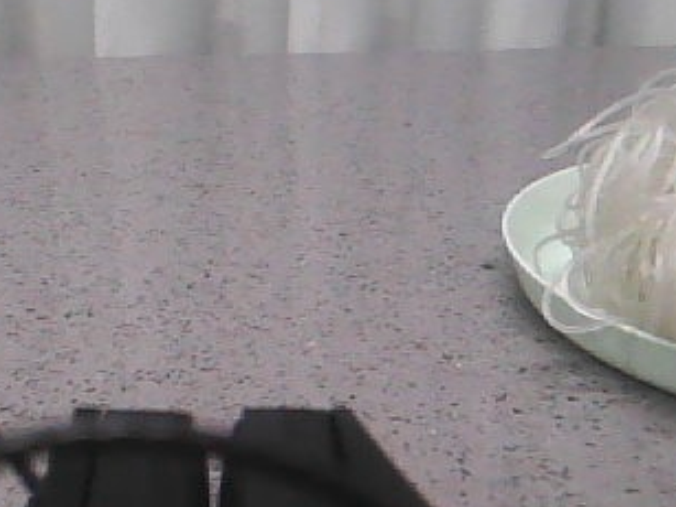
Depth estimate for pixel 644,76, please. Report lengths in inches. approximately 25.5 inches
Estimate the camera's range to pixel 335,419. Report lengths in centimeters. approximately 11.2 centimeters
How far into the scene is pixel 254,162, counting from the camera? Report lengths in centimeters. approximately 50.1 centimeters
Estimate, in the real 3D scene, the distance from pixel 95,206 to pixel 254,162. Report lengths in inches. approximately 3.4 inches
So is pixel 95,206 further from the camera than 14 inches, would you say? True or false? true
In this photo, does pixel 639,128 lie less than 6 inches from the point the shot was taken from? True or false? false
